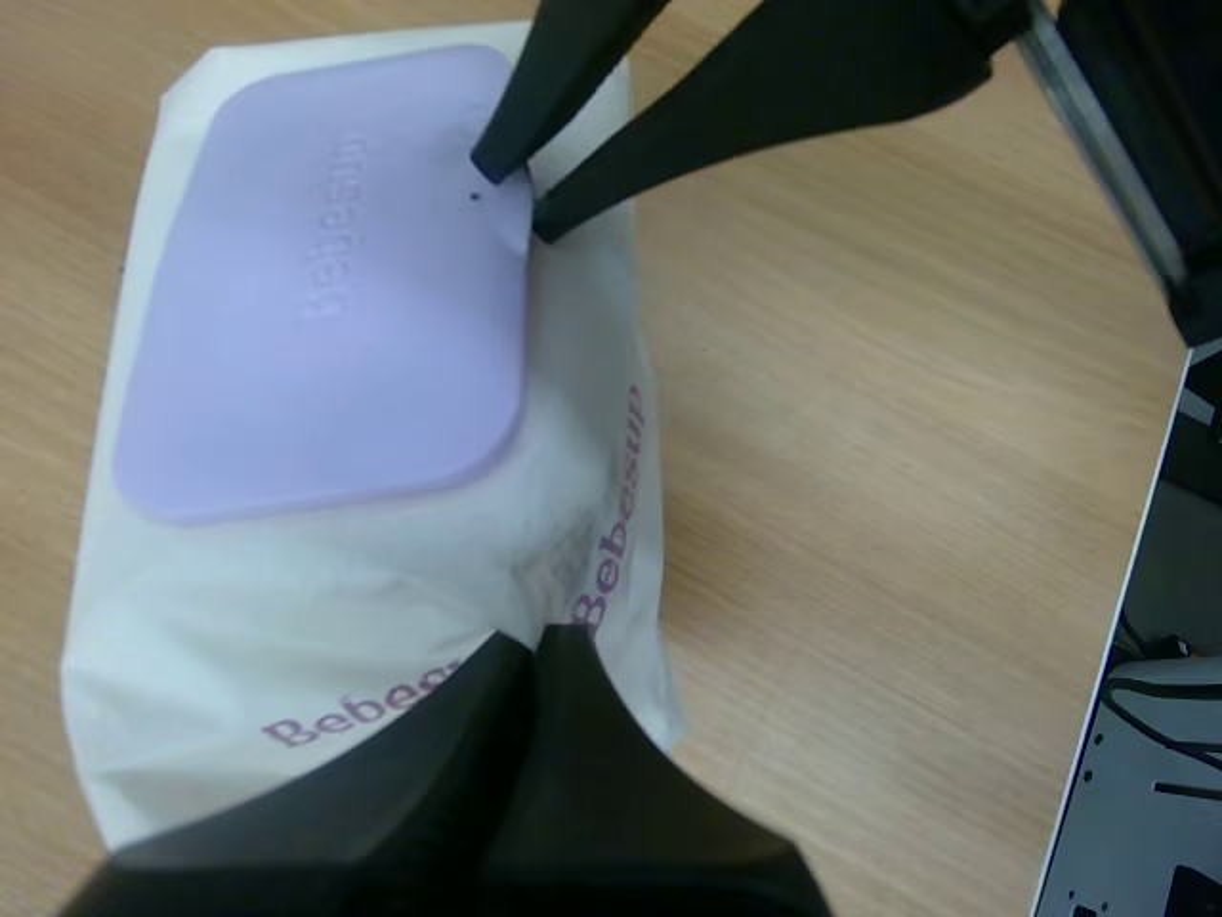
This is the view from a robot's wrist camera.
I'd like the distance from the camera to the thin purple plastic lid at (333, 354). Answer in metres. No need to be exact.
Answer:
0.11 metres
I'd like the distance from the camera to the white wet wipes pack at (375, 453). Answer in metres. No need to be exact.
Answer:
0.12 metres
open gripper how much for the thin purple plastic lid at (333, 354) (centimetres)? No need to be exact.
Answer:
7 centimetres
